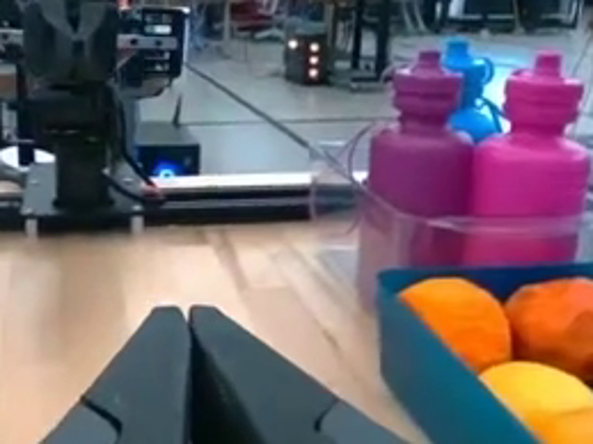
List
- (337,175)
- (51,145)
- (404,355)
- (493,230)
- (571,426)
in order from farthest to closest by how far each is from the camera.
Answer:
1. (51,145)
2. (337,175)
3. (493,230)
4. (404,355)
5. (571,426)

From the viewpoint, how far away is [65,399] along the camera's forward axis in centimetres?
44.6

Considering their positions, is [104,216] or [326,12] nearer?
[104,216]

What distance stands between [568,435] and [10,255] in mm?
488

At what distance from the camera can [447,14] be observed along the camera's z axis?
594.1 cm

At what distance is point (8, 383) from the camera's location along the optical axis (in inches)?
17.91

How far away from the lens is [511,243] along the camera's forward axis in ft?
1.740

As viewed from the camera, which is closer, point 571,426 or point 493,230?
point 571,426

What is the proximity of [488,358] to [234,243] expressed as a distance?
0.320 m

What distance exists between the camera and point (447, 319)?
46.7 cm

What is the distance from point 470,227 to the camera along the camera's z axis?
51.7 cm

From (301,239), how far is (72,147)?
24.6 centimetres

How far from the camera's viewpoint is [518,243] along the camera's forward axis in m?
0.532

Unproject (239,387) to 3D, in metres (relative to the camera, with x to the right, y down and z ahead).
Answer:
(-0.006, 0.017, 0.080)

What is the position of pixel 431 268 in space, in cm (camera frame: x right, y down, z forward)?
(8.5, 3.0, 52.1)

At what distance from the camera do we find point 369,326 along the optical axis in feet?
1.910

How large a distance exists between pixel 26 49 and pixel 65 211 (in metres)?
0.206

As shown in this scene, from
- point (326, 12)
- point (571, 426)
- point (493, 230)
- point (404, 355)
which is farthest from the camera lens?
point (326, 12)

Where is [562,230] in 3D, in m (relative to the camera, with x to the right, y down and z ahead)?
(0.166, 0.005, 0.531)

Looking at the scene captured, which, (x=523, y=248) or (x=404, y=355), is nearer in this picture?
(x=404, y=355)

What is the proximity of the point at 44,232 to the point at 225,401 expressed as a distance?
26.99 inches

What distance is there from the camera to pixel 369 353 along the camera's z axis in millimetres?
542

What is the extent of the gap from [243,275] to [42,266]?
18.1 cm
